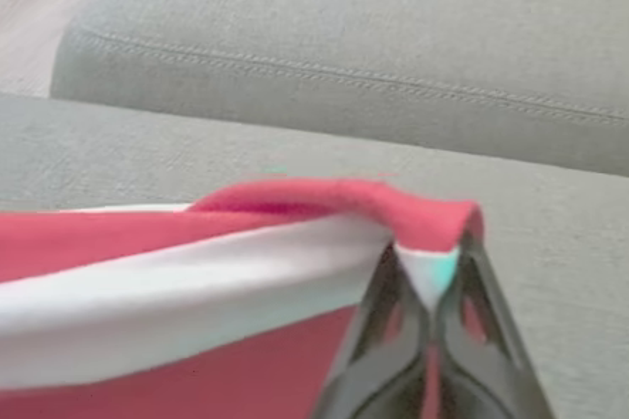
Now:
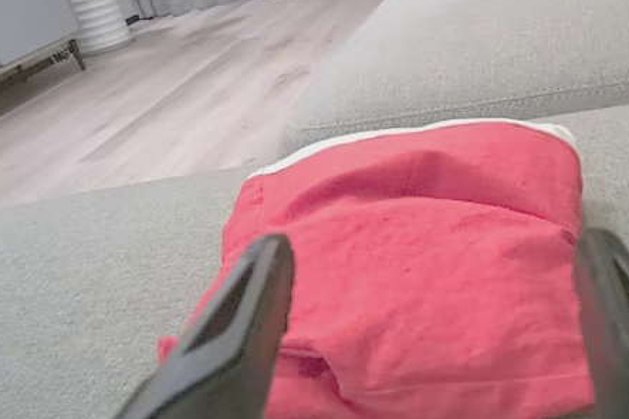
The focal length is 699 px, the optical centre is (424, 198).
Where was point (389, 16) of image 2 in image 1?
out of view
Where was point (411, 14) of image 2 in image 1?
out of view
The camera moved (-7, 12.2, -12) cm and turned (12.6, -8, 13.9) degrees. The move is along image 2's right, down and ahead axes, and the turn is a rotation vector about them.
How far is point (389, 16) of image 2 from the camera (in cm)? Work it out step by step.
Same point in image 1: out of view, so can't triangulate
Estimated depth ≈ 94.2 cm
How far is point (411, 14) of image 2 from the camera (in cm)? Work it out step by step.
Same point in image 1: out of view, so can't triangulate
Estimated depth ≈ 89.0 cm
